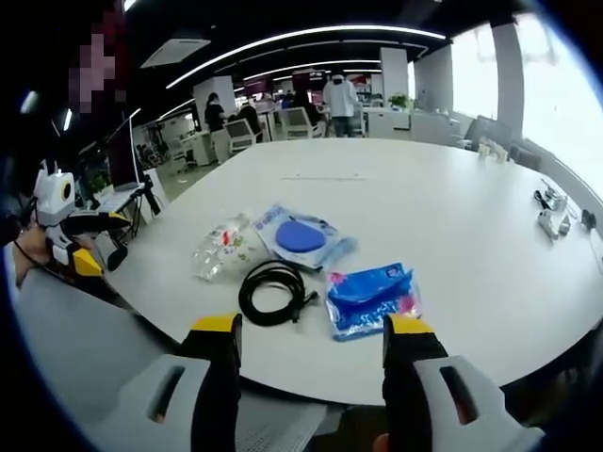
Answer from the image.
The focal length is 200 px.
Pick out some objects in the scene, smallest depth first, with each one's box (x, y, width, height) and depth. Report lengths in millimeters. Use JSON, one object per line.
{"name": "blue plastic package", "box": [326, 263, 95, 79], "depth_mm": 251}
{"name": "clear plastic bag", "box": [192, 214, 78, 67], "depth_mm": 317}
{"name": "coiled black cable", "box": [238, 260, 80, 67], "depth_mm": 326}
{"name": "clear plastic bag", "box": [253, 203, 103, 67], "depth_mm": 360}
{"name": "blue plastic package", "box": [253, 204, 103, 66], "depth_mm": 373}
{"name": "office chair", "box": [281, 107, 44, 33], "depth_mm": 2568}
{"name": "computer monitor", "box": [225, 121, 25, 17], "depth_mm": 2592}
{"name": "green potted plant", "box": [388, 93, 20, 16], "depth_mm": 2617}
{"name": "office chair", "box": [351, 105, 16, 32], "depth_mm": 2626}
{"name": "office chair", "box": [225, 119, 37, 34], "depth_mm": 2668}

